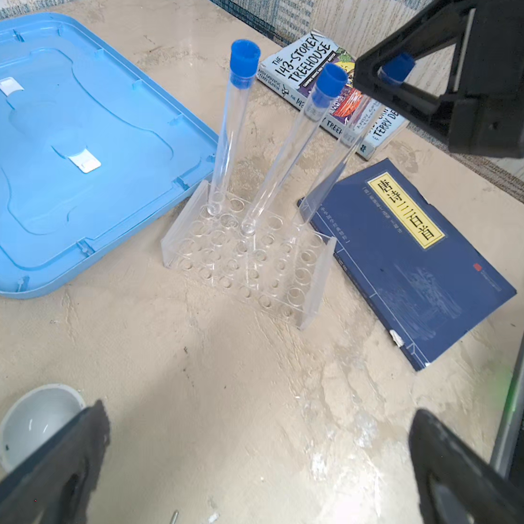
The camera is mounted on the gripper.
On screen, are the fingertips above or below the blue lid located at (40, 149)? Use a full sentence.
The fingertips appear below the blue lid located at (40, 149) in the image.
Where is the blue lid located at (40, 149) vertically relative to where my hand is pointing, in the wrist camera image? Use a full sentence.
To bring the jaws onto the blue lid located at (40, 149) vertically in the wrist view, the gripper should travel 25 millimetres up.
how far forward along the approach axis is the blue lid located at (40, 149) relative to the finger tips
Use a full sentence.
Projected onto the approach axis, the distance from the fingertips to the blue lid located at (40, 149) comes to 262 millimetres.
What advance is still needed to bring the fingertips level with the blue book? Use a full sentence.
The fingertips would come level with the blue book after a forward move of 196 millimetres.
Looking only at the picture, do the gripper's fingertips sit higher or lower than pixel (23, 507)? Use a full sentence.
The gripper's fingertips are higher in the picture.
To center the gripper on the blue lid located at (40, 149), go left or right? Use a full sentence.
From the hand's current position, the blue lid located at (40, 149) is to the left.
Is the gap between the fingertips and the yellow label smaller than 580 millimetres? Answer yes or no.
yes
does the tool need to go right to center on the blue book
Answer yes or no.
yes
